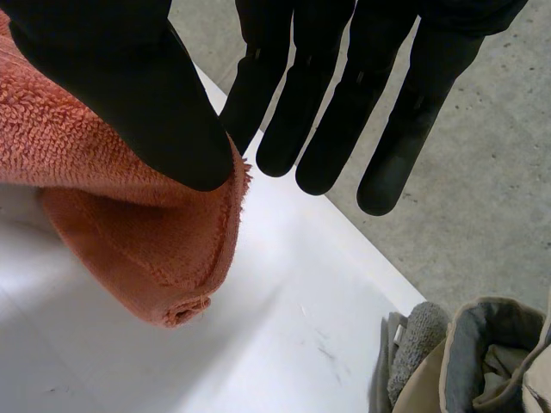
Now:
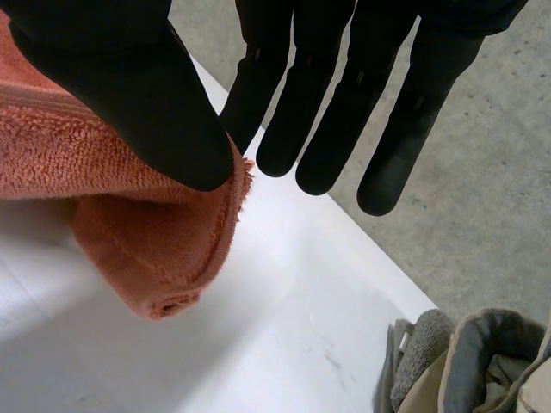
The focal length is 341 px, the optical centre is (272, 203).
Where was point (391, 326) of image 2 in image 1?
[384, 319]
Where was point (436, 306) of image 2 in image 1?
[428, 300]
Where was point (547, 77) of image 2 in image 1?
[535, 69]
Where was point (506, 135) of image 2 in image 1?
[496, 128]
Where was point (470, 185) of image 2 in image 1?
[460, 178]
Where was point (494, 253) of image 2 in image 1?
[484, 247]
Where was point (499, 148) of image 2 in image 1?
[489, 141]
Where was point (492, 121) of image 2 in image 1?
[482, 114]
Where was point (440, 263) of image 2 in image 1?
[431, 258]
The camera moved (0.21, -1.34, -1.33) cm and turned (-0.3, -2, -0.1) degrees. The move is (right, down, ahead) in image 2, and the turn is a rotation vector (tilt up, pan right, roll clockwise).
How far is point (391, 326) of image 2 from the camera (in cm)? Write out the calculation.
Same point in image 1: (384, 319)
Lens distortion: small
Corrected for the turn = (384, 319) rotated by (0.3, 2, 0.1) degrees = (397, 319)
Parallax in y = 319 - 326 = -7 px, too small to triangulate
Estimated depth ≈ 40.9 cm
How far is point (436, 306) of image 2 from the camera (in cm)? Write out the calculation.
Same point in image 1: (428, 300)
Lens distortion: small
Corrected for the turn = (428, 300) rotated by (0.3, 2, 0.1) degrees = (442, 300)
Parallax in x = 442 - 436 = 6 px, too small to triangulate
Estimated depth ≈ 61.6 cm
